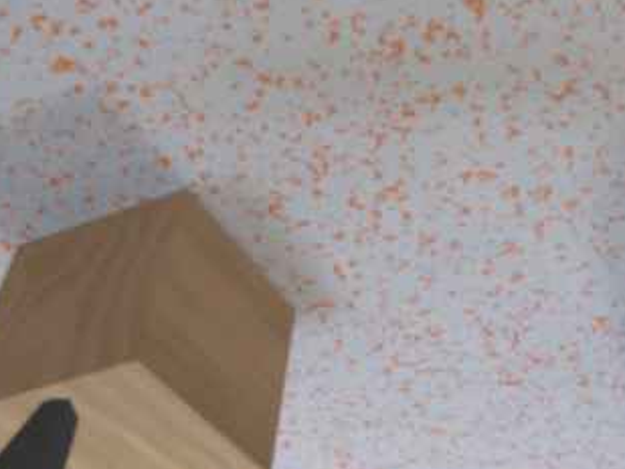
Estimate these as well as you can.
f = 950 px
Prompt: For this image, determine the depth of the cube seen at (136,356). I need it in m. Roughly is fine. Format: JSON
Response: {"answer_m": 0.16}

Prompt: What distance separates the spot at pixel (213,334) from the camera, in m? Roughly is fine. Format: JSON
Response: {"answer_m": 0.18}

Prompt: Taking 0.4 metres as the threshold, is the spot at pixel (118,439) beyond it from the camera? Format: JSON
Response: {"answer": false}

Prompt: camera to the spot at pixel (334,284) longer than camera to the spot at pixel (441,98)? Format: JSON
Response: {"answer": true}

